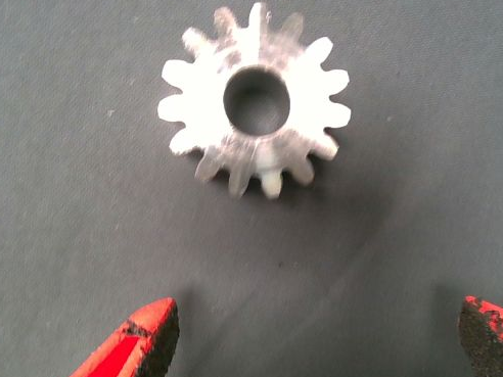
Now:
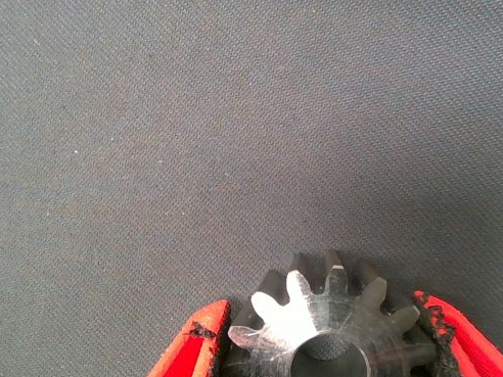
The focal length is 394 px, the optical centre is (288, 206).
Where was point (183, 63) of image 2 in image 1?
out of view
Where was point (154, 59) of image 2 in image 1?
out of view
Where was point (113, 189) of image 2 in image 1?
out of view
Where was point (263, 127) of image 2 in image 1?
out of view
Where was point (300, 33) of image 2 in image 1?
out of view
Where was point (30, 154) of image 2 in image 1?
out of view
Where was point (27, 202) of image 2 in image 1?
out of view
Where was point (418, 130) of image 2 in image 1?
out of view
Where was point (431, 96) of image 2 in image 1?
out of view
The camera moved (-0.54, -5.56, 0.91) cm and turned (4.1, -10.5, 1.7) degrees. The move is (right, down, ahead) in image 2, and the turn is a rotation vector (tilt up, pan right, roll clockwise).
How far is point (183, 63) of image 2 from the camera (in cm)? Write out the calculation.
Same point in image 1: out of view, so can't triangulate
Estimated depth: about 10.0 cm
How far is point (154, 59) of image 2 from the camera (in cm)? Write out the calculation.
Same point in image 1: out of view, so can't triangulate
Estimated depth: about 10.0 cm
